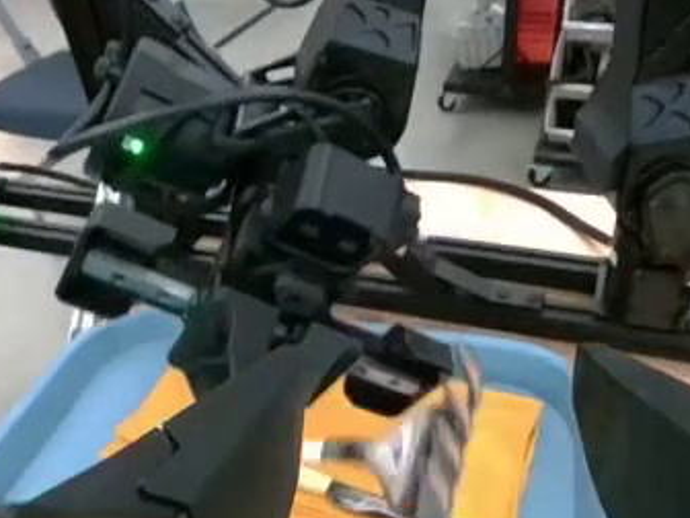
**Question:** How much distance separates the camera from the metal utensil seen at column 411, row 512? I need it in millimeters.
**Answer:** 336 millimetres

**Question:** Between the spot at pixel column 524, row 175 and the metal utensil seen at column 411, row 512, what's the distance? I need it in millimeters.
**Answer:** 1858 millimetres

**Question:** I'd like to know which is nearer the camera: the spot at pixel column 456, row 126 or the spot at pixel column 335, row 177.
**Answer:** the spot at pixel column 335, row 177

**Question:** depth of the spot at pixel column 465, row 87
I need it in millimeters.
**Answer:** 2499 millimetres

